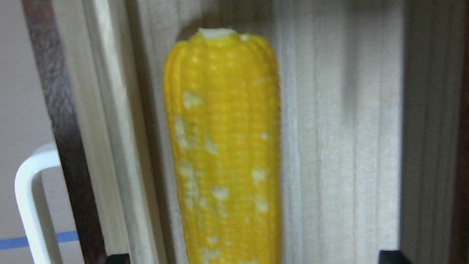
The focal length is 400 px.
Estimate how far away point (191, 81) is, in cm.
15.3
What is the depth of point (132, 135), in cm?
17.0
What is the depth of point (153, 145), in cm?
20.2
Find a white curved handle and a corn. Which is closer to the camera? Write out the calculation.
White curved handle: at (34, 212), depth ≈ 17.5 cm
Corn: at (222, 81), depth ≈ 15.1 cm
Compare the depths: 15.1 < 17.5
Answer: corn
